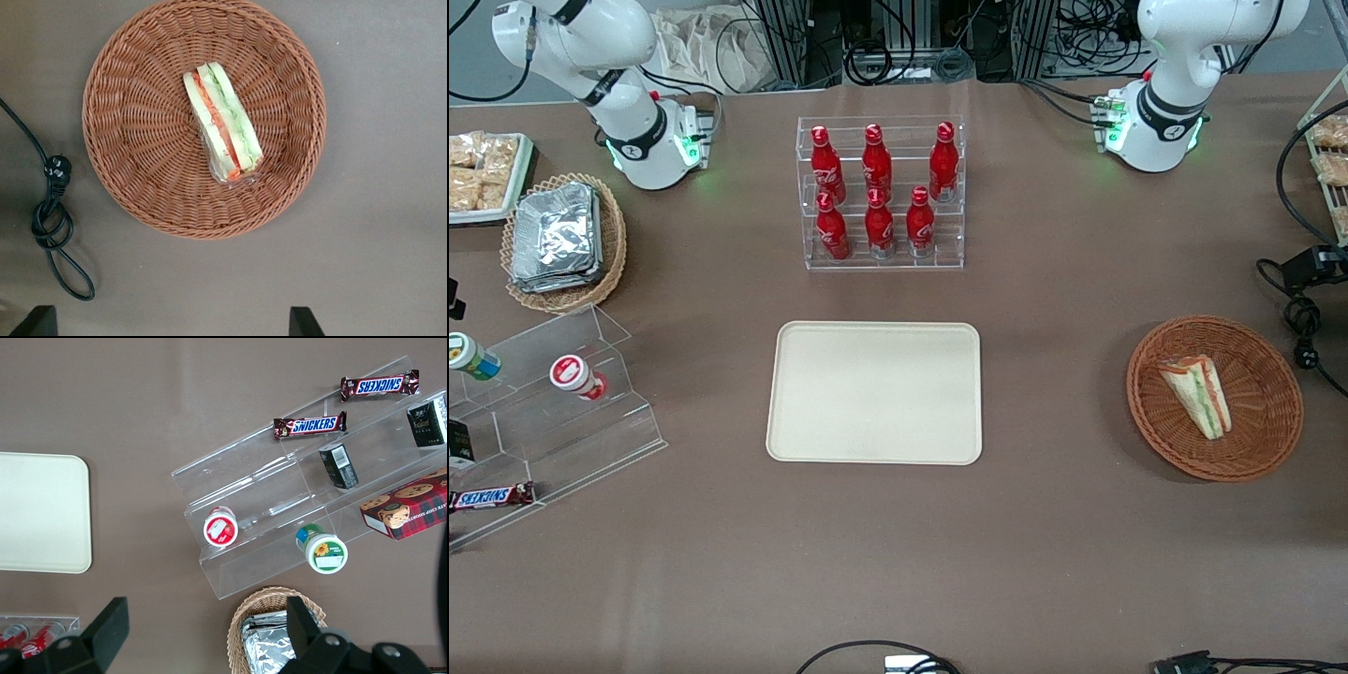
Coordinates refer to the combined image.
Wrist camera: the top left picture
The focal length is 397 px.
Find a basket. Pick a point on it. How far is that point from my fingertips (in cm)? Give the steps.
Where the fingertips would meet: at (176, 313), depth ≈ 16.3 cm
Basket: at (133, 131), depth ≈ 52.4 cm
Ahead = object depth - fingertip depth = 52.4 - 16.3 = 36.1 cm
Right of the fingertips ≈ -8.4 cm
Down from the fingertips ≈ -12.5 cm
Distance = √(ahead² + right² + down²) = √(36.1² + (-8.4)² + (-12.5)²) = 39.1 cm
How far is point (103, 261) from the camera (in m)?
0.595
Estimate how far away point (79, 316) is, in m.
0.626
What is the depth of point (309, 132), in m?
0.475
